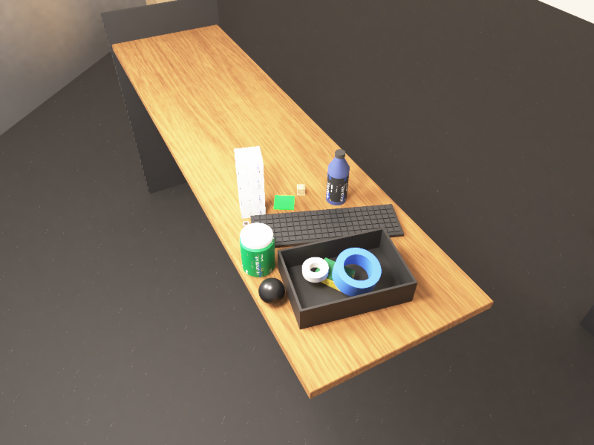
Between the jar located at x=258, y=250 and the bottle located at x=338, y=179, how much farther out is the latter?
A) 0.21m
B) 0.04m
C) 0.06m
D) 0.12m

A) 0.21m

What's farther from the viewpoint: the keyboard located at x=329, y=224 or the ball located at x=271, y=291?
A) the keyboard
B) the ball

A) the keyboard

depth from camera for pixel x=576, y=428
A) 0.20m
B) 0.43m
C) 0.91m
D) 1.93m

D) 1.93m

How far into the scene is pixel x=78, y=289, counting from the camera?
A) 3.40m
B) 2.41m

B) 2.41m

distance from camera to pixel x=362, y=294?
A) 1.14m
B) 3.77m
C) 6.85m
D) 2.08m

A) 1.14m

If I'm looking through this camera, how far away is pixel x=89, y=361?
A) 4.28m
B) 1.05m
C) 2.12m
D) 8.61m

C) 2.12m

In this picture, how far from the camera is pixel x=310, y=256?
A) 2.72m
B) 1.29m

B) 1.29m

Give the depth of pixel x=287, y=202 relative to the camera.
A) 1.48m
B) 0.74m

A) 1.48m

